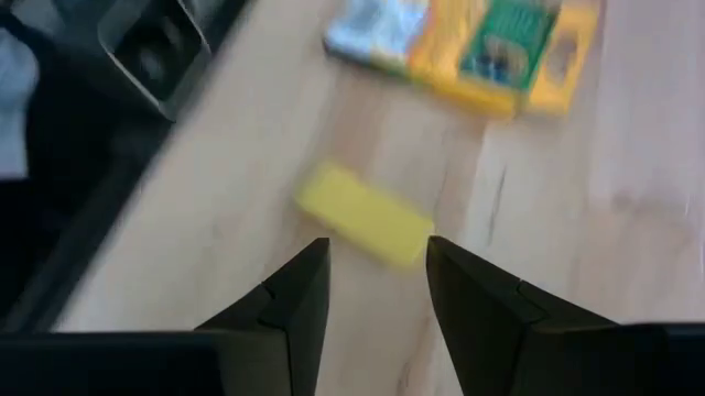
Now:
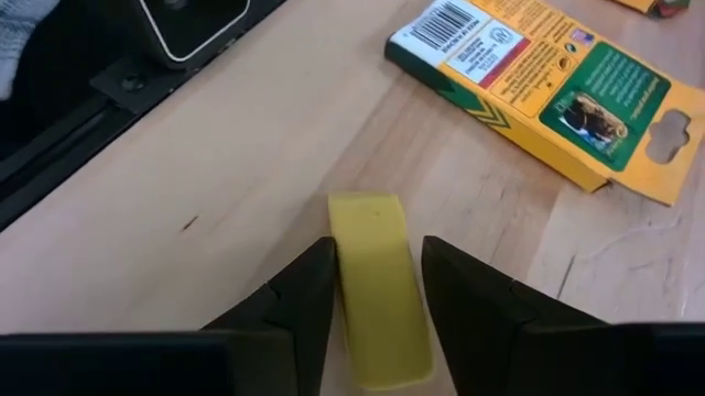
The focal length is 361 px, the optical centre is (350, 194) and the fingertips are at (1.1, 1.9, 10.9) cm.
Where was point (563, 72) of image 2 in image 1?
[470, 24]
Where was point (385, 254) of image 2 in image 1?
[361, 218]
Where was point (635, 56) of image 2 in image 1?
out of view
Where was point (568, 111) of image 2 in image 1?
[480, 57]
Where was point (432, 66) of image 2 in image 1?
[363, 52]
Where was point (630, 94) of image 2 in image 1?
[527, 31]
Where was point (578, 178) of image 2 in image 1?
[498, 111]
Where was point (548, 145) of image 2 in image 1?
[468, 91]
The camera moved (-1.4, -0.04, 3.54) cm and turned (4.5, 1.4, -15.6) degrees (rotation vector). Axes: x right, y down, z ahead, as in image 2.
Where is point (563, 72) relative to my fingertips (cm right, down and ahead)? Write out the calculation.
Same point in image 1: (470, 24)
Lens distortion: small
Corrected for the turn = (470, 24) rotated by (-4.5, -1.4, 15.6) degrees = (493, 94)
Disparity in x = 493 - 563 = -70 px
Pixels from centre = 493 - 350 = 143 px
Depth = (focal length × move right - pixels from centre × move ahead) / disparity = (361 × (-1.4) - 143 × 3.54) / (-70) = (-505.4 - 506.22) / (-70) = -1011.62 / (-70) = 14.5 cm
Right of the camera ≈ 8.7 cm
Down from the camera ≈ -5.0 cm
From the fingertips = (right, down, depth) - fingertips = (8.7, -5.0, 14.5) - (1.1, 1.9, 10.9) = (7.6, -6.9, 3.6) cm
Would closing now pinch that exact spot? no
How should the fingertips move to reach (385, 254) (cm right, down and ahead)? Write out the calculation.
Same point in image 1: (361, 218)
Lens distortion: small
Corrected for the turn = (361, 218) rotated by (-4.5, -1.4, 15.6) degrees = (342, 247)
Disparity in x = 342 - 385 = -43 px
Pixels from centre = 342 - 350 = -8 px
Depth = (focal length × move right - pixels from centre × move ahead) / disparity = (361 × (-1.4) - (-8) × 3.54) / (-43) = (-505.4 - (-28.32)) / (-43) = -477.08 / (-43) = 11.1 cm
Right of the camera = (x - centre x) × depth / focal length = (385 - 350) × 11.1 / 361 = 1.1 cm
Down from the camera = (y - centre y) × depth / focal length = (254 - 194) × 11.1 / 361 = 1.8 cm
From the fingertips = (right, down, depth) - fingertips = (1.1, 1.8, 11.1) - (1.1, 1.9, 10.9) = (0.0, -0.1, 0.2) cm
Would closing now pinch that exact spot? yes
